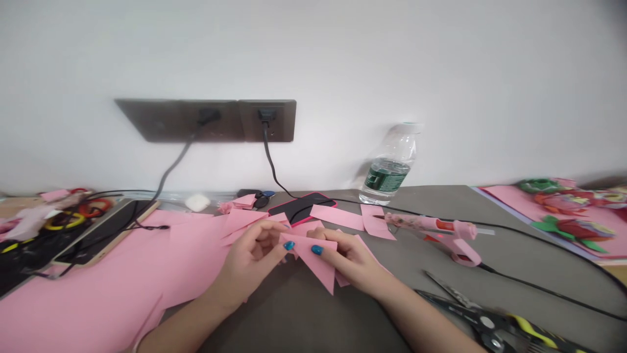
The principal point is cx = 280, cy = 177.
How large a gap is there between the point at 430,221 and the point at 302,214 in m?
0.216

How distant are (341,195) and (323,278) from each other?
0.803ft

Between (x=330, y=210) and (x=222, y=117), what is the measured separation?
302mm

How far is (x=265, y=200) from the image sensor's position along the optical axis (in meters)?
0.358

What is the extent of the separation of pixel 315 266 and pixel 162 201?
0.365 m

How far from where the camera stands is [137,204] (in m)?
0.399

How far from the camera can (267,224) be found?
20.8 centimetres

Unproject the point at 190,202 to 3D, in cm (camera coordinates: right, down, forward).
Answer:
(-19.7, 7.3, 33.5)

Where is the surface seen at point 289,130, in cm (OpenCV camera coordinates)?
(1.5, -10.3, 25.5)

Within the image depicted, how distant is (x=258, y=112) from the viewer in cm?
22.3

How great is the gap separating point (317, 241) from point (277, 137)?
0.218 m

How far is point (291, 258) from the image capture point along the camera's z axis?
0.752ft

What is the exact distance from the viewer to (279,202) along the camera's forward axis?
36.0 centimetres

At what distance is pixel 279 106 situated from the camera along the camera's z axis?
0.221 m

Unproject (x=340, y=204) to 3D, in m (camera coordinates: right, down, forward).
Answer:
(0.134, 0.080, 0.340)

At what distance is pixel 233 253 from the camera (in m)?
0.189

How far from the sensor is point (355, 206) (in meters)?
0.335
